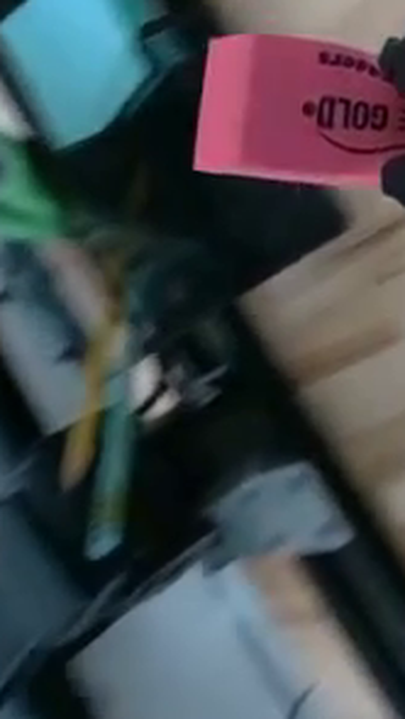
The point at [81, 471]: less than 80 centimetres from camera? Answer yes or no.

Yes

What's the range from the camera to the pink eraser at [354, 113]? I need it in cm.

9.5 centimetres

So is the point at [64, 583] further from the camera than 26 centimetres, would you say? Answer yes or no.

Yes

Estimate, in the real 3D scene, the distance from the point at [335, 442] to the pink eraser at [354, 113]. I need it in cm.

36.5 centimetres

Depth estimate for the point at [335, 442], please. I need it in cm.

44.8 centimetres

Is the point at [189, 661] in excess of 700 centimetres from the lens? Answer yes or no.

No

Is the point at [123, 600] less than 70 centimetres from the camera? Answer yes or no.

Yes

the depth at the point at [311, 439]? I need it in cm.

45.0 centimetres

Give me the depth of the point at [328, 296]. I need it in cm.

39.2 centimetres

